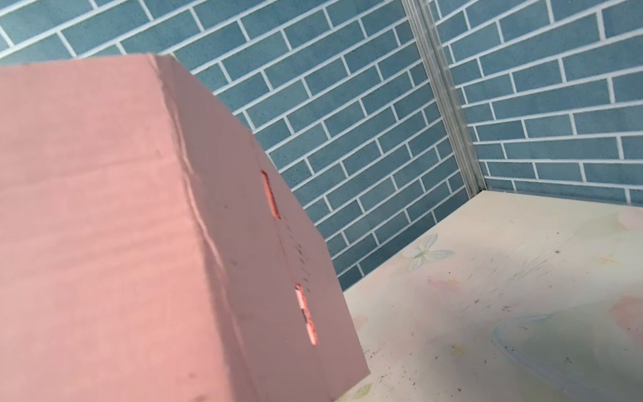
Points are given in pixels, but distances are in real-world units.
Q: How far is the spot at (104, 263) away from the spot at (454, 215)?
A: 28.5 inches
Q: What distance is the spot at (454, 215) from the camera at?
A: 27.9 inches
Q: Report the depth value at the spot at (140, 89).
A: 3.7 inches
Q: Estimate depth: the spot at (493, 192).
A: 28.0 inches
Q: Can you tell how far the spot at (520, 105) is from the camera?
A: 23.9 inches
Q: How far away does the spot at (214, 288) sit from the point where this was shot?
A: 2.7 inches
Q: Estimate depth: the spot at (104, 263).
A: 2.7 inches
